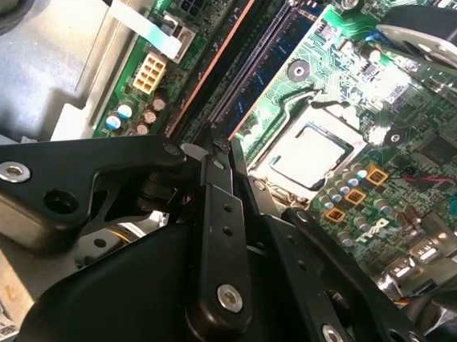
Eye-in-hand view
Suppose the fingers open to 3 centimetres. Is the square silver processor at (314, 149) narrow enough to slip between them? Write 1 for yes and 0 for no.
0
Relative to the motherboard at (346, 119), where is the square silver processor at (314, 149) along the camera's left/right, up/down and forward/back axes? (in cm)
left: 1.6 / down: 1.7 / forward: 0.8
